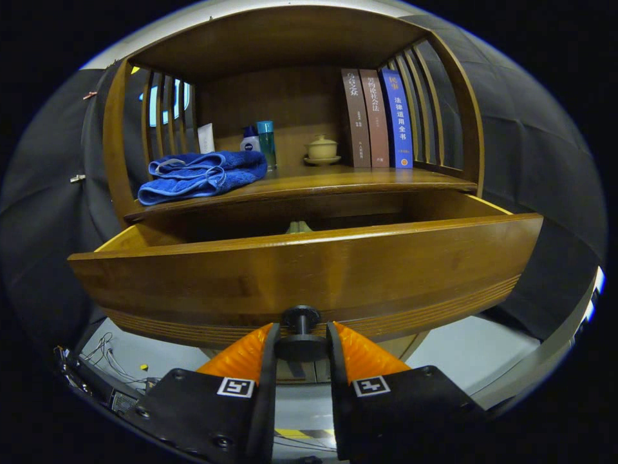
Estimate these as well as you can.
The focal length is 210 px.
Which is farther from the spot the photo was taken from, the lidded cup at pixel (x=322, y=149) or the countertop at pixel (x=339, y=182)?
lidded cup
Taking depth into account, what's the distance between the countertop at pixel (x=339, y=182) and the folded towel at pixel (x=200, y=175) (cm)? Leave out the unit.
19.1
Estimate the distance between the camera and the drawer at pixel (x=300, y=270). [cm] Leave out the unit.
13.3
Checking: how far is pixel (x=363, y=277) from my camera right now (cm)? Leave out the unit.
13.7
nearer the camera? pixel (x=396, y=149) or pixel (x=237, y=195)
pixel (x=237, y=195)
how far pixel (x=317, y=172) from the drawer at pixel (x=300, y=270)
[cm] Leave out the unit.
27.9
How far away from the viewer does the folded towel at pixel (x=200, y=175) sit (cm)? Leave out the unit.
25.9
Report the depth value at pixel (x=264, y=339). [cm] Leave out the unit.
11.1
